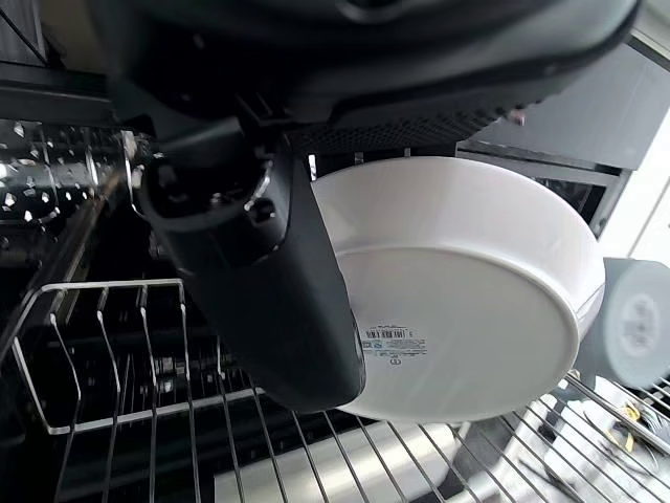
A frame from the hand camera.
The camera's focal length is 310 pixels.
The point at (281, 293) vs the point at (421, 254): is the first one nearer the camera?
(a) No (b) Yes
b
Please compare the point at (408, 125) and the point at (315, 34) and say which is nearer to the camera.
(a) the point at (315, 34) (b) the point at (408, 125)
a
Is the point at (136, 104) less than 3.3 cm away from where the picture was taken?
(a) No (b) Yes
a
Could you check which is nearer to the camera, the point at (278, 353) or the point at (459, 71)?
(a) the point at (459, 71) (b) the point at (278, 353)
a
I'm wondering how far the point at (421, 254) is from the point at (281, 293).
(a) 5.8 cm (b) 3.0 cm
a
